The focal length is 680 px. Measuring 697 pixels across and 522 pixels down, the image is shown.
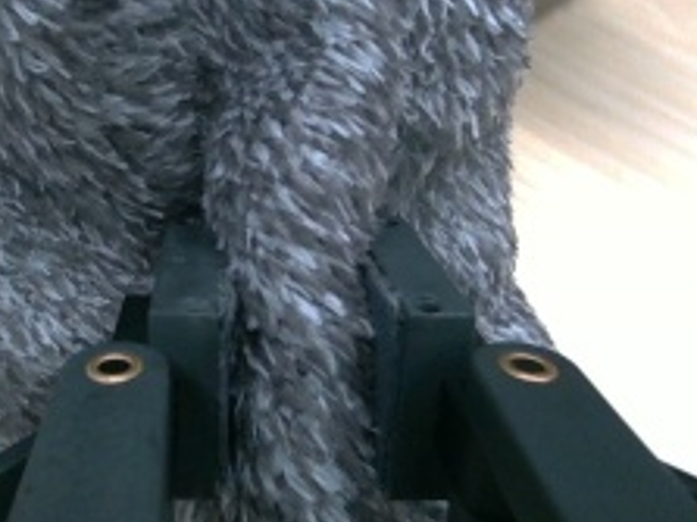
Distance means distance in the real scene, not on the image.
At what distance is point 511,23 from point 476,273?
0.123 ft

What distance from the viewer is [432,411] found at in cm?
8.1

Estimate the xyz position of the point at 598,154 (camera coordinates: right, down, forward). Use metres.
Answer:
(0.087, -0.039, 0.260)

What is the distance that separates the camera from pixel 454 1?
93 millimetres

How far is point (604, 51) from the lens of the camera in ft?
0.940

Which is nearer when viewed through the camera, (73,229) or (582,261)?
(73,229)

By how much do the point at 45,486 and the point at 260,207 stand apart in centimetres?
4.3

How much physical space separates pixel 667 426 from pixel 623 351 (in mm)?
23

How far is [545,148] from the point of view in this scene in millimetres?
257

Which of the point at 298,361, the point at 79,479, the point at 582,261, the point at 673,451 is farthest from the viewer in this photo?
the point at 582,261

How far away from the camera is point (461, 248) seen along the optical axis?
110 mm

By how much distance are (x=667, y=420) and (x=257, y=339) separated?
0.172m

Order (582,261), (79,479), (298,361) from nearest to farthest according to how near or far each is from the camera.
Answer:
1. (79,479)
2. (298,361)
3. (582,261)

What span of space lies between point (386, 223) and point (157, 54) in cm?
3.9

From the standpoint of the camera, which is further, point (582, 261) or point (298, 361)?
point (582, 261)

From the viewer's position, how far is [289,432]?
82 mm

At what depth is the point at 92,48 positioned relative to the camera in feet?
0.279

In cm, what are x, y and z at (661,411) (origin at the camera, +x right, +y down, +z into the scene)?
(8.9, 4.3, 21.9)

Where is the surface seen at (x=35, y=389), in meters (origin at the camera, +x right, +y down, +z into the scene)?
(-0.043, 0.018, 0.089)

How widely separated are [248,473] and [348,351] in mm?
19

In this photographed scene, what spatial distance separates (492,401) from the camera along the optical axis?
70 millimetres

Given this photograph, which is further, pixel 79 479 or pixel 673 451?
pixel 673 451

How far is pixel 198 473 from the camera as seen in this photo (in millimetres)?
78
